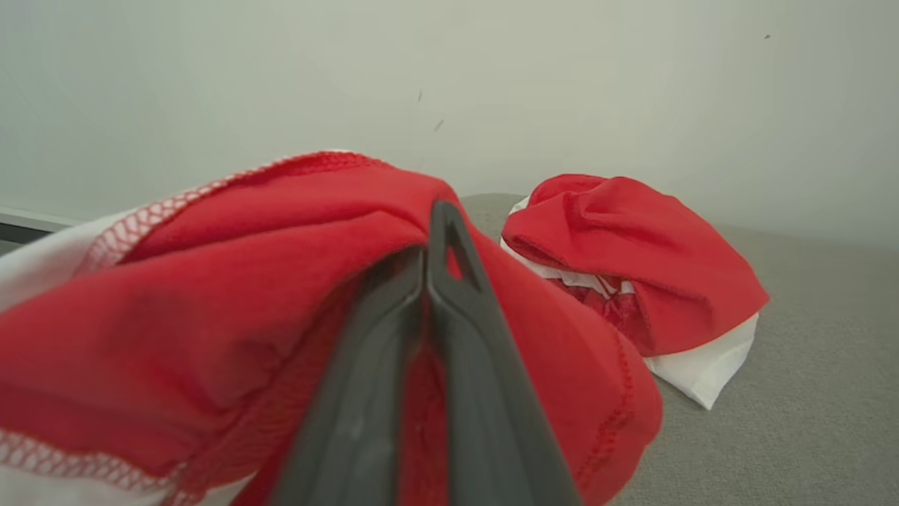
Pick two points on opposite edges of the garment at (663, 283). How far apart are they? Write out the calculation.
Physical size ≈ 20.2 cm
Endpoints: (543, 183), (747, 353)
Size in the image = √((747 − 543)² + (353 − 183)²) = 266 px
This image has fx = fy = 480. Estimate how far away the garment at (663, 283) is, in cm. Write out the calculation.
Distance from the camera = focal length × physical size ÷ size in the image = 480 × 20.2 ÷ 266 = 36.5 cm
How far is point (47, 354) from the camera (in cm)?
8.5
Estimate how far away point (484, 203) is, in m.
0.536
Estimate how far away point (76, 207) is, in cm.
75.0
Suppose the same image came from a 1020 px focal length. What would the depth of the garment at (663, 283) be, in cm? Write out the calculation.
Distance from the camera = focal length × physical size ÷ size in the image = 1020 × 20.2 ÷ 266 = 77.5 cm
